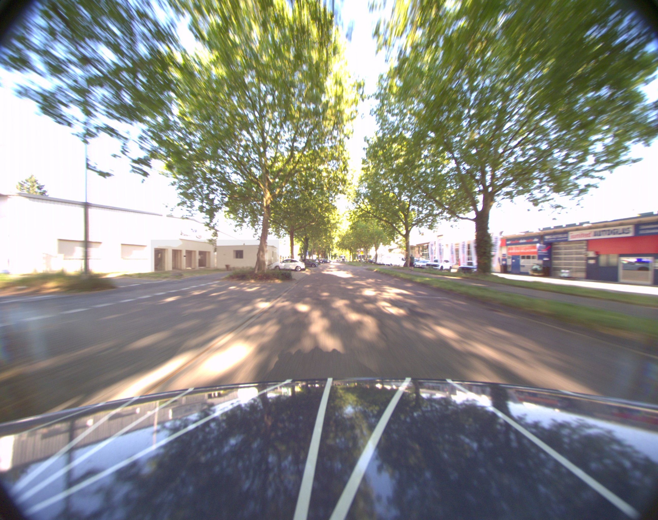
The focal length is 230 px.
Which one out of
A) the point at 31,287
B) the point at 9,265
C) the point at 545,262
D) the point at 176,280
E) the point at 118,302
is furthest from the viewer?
the point at 545,262

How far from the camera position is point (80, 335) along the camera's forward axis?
4.78m

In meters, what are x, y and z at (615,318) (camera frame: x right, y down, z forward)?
(8.00, 1.57, 6.48)

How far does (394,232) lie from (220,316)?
29792 mm

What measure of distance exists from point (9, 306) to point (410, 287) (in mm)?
17123

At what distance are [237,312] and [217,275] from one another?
1172 cm

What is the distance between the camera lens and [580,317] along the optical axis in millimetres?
6515

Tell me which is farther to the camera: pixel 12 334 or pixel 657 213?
pixel 657 213

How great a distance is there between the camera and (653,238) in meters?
17.5

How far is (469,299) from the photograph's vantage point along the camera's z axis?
373 inches

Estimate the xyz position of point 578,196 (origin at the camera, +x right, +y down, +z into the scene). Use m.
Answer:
(14.95, -3.98, 13.92)

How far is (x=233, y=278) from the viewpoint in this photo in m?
14.4

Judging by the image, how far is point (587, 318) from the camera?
21.0 feet

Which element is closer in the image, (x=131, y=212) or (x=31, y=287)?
(x=31, y=287)

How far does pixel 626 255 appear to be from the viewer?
19.2 m

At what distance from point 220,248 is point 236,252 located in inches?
253

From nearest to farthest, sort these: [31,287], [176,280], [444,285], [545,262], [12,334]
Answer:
[12,334] < [31,287] < [176,280] < [444,285] < [545,262]

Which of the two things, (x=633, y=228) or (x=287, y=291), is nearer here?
(x=287, y=291)

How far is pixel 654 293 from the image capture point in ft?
53.9

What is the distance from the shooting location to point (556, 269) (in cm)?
2544

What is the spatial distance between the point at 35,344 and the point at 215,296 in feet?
18.3

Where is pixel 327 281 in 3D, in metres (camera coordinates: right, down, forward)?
(-0.22, 1.28, 15.86)

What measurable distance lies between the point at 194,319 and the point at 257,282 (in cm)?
806
